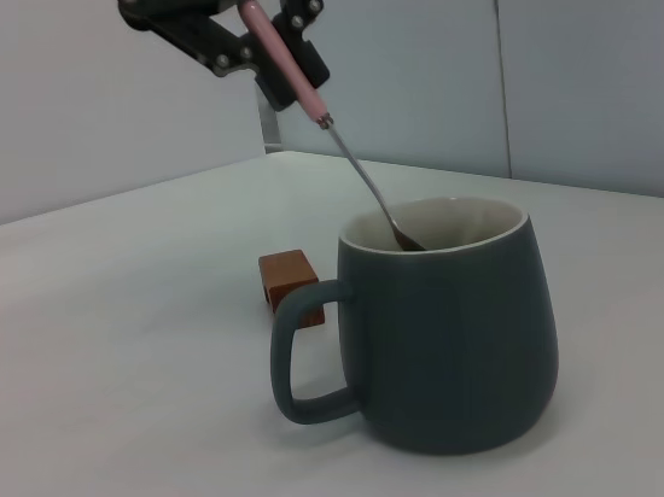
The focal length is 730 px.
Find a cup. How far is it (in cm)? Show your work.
Position in the image: (448, 334)
Opposite edges: (273, 326), (554, 326)
Apparent span = 554 - 273 = 281 px
Real span ~ 11.4 cm
Distance from the camera = focal length * real span / apparent span = 730 * 11.4 / 281 = 29.6 cm
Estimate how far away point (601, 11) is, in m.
0.573
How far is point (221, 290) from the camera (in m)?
0.515
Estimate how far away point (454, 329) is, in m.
0.274
